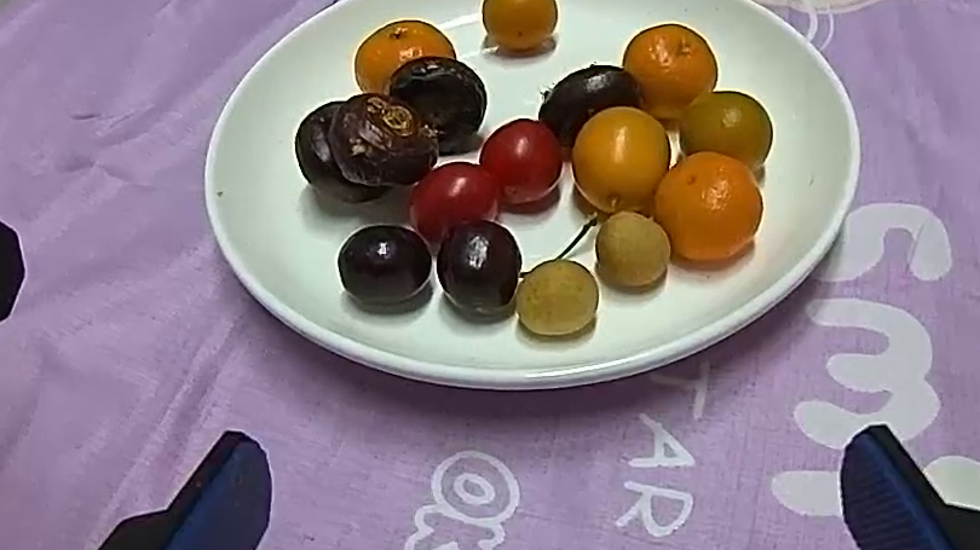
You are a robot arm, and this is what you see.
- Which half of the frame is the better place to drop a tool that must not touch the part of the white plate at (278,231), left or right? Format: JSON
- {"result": "right"}
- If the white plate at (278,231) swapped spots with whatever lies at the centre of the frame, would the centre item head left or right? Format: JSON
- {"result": "left"}
